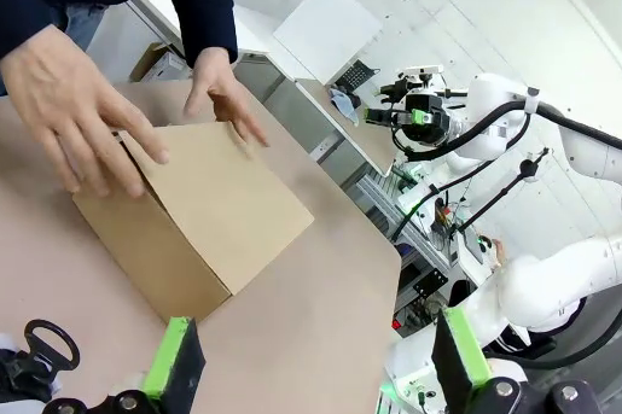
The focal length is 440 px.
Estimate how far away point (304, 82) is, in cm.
195.1
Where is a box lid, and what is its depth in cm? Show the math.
Location: (232, 208)
Opposite edges: (166, 127), (274, 258)
Span in pixels = √((274 − 166)² + (258 − 127)²) = 170 px
Actual span ≈ 18.6 cm
Depth = focal length × actual span / span in pixels = 440 × 18.6 / 170 = 48.1 cm
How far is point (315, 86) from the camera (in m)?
2.045
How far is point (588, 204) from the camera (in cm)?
300.2
